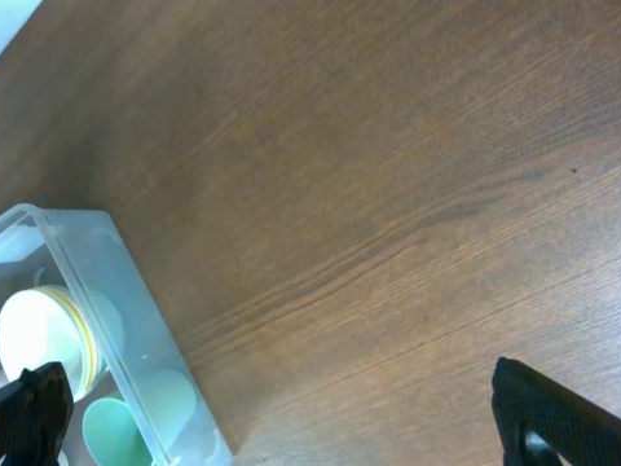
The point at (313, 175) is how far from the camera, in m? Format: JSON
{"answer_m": 0.362}
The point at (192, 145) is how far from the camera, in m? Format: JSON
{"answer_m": 0.393}
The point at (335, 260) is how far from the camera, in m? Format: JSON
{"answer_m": 0.364}
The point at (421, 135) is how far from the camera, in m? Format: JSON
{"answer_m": 0.334}
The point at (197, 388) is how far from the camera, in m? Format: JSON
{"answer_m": 0.417}
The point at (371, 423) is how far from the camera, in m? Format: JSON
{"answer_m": 0.371}
